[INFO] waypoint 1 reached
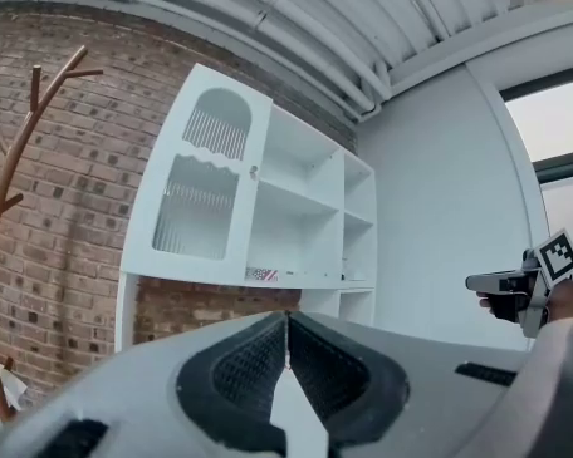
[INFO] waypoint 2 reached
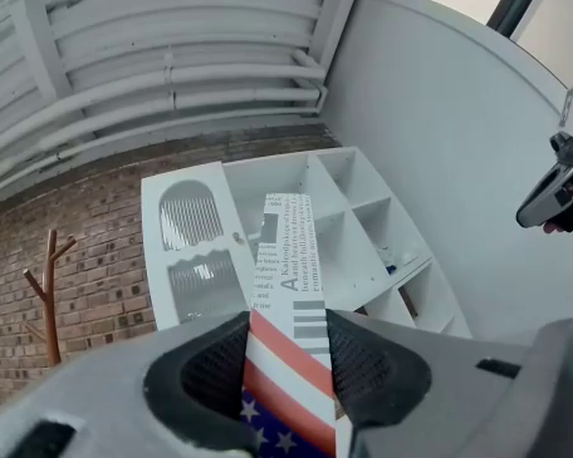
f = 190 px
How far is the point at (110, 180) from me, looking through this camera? By my estimate, the point at (110, 180) is 87.4 centimetres from the camera.
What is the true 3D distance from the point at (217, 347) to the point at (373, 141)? Measured point to point, the point at (217, 347) and the point at (373, 141) are 142.8 centimetres apart.
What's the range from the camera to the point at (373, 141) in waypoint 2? The point at (373, 141) in waypoint 2 has a depth from the camera of 116.7 centimetres.
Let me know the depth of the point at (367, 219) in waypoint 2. The distance from the camera to the point at (367, 219) in waypoint 2 is 97.0 centimetres.
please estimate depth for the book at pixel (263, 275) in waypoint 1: The book at pixel (263, 275) in waypoint 1 is at a depth of 61.7 centimetres.
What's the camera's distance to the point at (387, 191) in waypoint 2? The distance from the camera to the point at (387, 191) in waypoint 2 is 81.2 centimetres.
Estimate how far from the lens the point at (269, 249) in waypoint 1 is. The camera's distance to the point at (269, 249) in waypoint 1 comes out to 83.7 centimetres.
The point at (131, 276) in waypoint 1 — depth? The scene depth at the point at (131, 276) in waypoint 1 is 36.3 centimetres.
